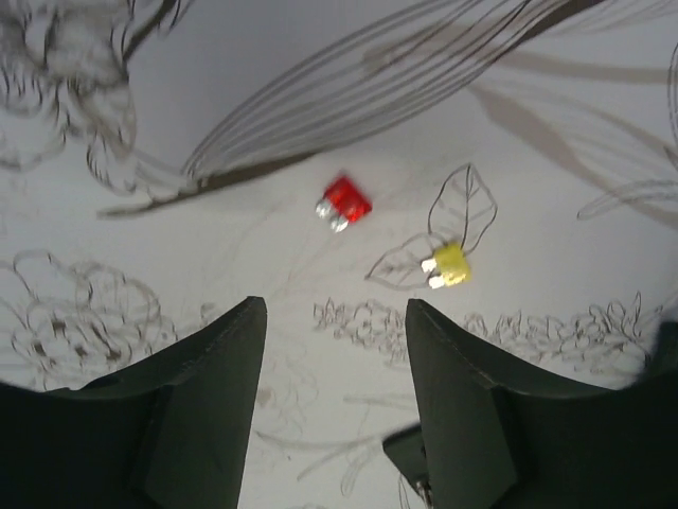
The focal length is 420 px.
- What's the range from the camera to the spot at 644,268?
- 0.194 meters or so.
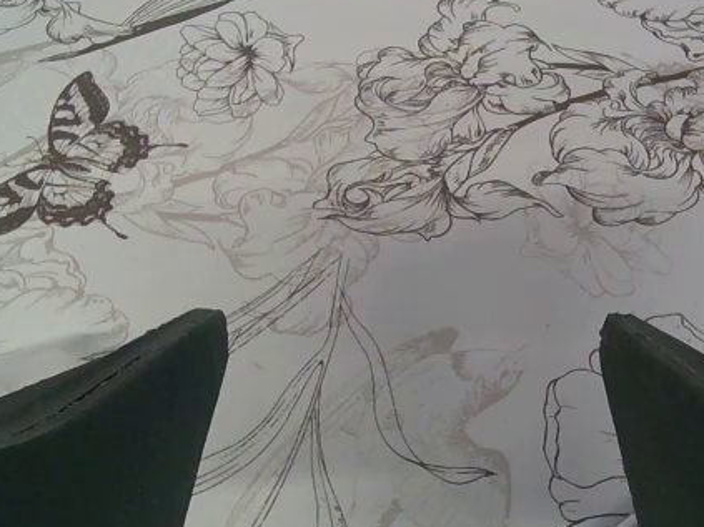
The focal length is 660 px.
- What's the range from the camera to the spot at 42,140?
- 0.277 meters or so.
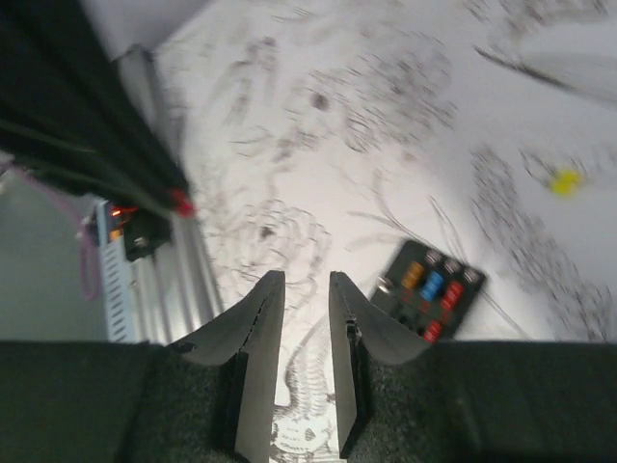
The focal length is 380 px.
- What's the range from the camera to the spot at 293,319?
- 0.337 meters or so.
